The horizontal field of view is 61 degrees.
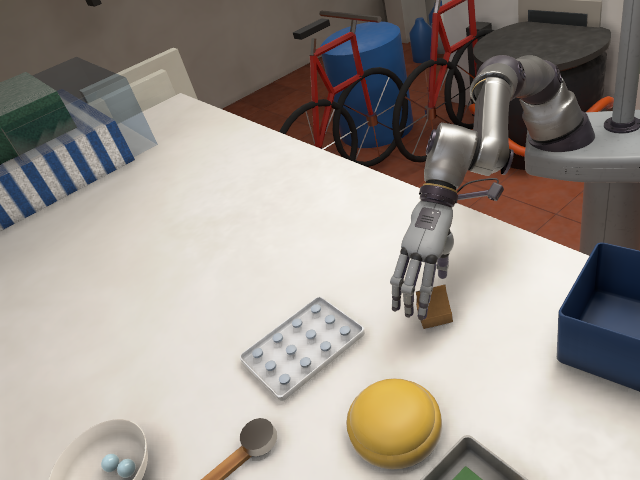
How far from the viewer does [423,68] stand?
2725 mm

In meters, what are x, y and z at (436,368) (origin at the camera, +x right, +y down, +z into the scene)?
(0.193, 0.213, 0.897)

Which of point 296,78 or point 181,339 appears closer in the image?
point 181,339

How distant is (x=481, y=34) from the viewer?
289.9 cm

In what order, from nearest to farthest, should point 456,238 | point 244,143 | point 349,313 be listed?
point 349,313, point 456,238, point 244,143

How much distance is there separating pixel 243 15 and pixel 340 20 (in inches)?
39.44

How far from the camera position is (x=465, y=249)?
3.626 feet

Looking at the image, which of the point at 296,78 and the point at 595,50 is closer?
the point at 595,50

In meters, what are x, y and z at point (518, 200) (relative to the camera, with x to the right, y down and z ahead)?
(0.963, -0.192, 2.624)

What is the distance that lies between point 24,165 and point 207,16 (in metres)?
2.88

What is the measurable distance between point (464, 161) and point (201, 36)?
3722 mm

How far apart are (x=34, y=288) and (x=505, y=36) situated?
2.45 meters

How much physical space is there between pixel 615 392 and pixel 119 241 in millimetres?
1195

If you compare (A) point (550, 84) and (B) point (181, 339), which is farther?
(A) point (550, 84)

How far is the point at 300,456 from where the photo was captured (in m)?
0.83

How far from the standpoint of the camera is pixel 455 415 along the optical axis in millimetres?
823

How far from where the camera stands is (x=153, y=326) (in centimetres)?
114.9

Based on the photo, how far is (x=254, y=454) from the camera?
838 mm

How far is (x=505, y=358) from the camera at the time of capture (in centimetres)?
88.0

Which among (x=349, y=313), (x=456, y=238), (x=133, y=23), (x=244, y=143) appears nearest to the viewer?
(x=349, y=313)

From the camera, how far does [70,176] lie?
173.2 cm

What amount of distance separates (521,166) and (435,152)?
207.6cm

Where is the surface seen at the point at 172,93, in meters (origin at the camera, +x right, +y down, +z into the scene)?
(-0.639, -0.635, 2.344)
